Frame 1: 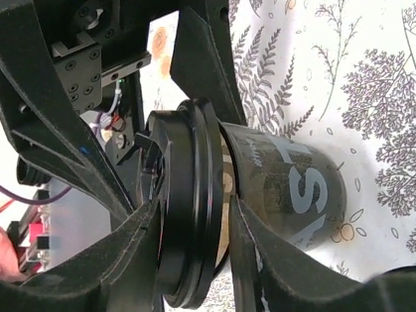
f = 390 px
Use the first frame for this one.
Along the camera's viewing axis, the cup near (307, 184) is 20.4 cm out.
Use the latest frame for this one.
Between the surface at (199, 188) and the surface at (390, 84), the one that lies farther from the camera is the surface at (390, 84).
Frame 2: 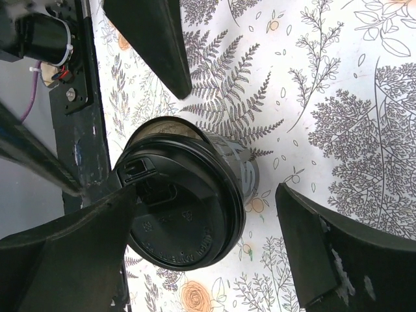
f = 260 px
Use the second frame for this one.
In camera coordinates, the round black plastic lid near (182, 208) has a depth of 13.9 cm.
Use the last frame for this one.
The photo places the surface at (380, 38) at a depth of 17.7 cm.
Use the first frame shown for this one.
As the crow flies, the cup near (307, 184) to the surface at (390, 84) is 7.1 cm.
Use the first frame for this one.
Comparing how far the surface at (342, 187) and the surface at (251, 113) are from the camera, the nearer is the surface at (342, 187).
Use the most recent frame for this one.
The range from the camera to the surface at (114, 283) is 11.7 cm.
